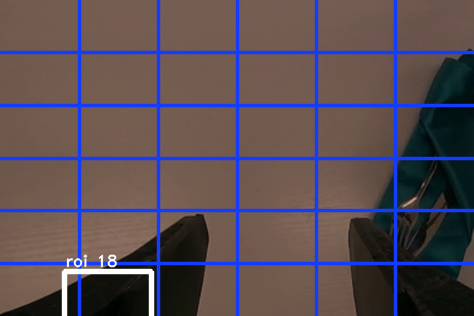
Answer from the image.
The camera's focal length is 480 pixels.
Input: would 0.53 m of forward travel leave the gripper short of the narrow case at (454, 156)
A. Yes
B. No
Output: B.
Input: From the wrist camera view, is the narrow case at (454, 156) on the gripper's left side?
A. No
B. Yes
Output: A.
